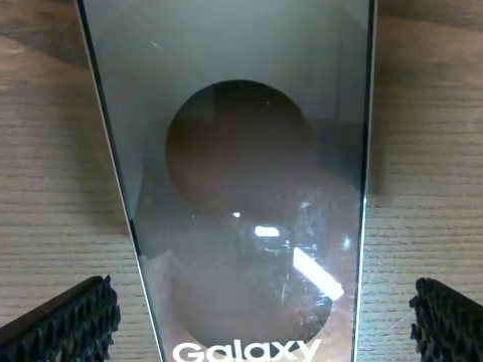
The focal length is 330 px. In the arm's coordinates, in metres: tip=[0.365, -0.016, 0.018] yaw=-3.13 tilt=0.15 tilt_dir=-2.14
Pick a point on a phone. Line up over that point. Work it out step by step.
Phone: at (248, 151)
Spot straight below the gripper: (263, 250)
Gap right in the image ≈ -0.006 m
Gap up in the image ≈ 0.037 m
Image right, in the arm's axes = (cos(yaw), sin(yaw)) = (cos(-3.13), sin(-3.13)) = (-1.000, -0.012)
Image up, in the arm's axes = (-sin(yaw), cos(yaw)) = (0.012, -1.000)
Move = gap right · image right + gap up · image up = -0.006 · (-1.000, -0.012) + 0.037 · (0.012, -1.000) = (0.006, -0.037) m
Goal = tip + move = (0.365, -0.016) + (0.006, -0.037) = (0.371, -0.053) m
Distance to move = √(0.006² + (-0.037)²) = 0.037 m
Lined up before moving (within 0.02 m)? 0.037 ≥ 0.02, so no
